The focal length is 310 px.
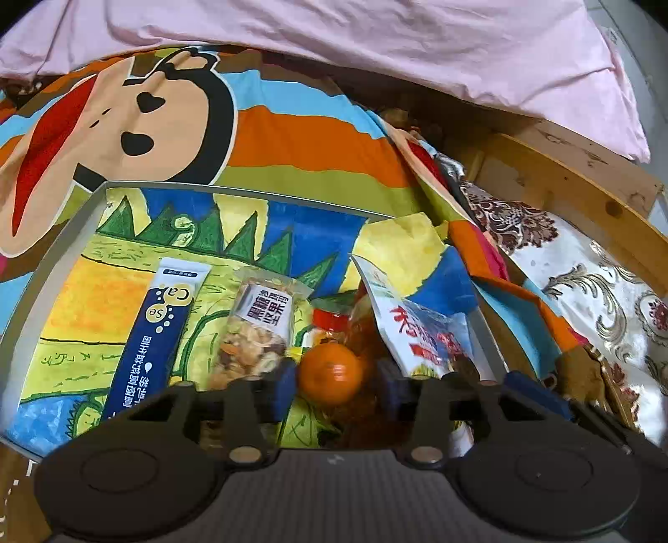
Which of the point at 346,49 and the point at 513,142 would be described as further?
the point at 513,142

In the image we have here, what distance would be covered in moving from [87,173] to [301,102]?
28.0 cm

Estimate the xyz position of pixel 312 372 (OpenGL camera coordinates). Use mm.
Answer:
(-12, -38, -140)

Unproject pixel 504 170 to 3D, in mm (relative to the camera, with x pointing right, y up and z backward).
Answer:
(322, 231, -502)

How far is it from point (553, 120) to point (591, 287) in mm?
357

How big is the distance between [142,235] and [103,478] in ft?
0.824

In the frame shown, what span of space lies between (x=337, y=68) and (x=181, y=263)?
42.4cm

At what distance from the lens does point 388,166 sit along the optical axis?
37.3cm

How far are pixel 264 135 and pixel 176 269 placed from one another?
0.643ft

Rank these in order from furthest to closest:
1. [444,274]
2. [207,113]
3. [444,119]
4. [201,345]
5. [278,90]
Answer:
[444,119] > [278,90] > [207,113] > [444,274] > [201,345]

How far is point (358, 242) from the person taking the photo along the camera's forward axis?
301 millimetres

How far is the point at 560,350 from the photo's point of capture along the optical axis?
0.660ft

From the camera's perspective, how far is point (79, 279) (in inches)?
7.36

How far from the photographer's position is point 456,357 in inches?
7.74

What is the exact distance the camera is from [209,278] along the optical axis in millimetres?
232

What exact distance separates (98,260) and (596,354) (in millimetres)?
429

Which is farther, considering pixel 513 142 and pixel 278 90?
pixel 513 142

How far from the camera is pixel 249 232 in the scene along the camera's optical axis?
0.272 meters

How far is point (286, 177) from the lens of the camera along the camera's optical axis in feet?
1.029

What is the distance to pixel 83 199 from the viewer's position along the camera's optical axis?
0.218 metres

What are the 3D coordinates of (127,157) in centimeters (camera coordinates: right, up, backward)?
(-22.5, 14.3, -25.4)

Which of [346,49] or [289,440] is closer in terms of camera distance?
[289,440]

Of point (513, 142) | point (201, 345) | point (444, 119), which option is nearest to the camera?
point (201, 345)
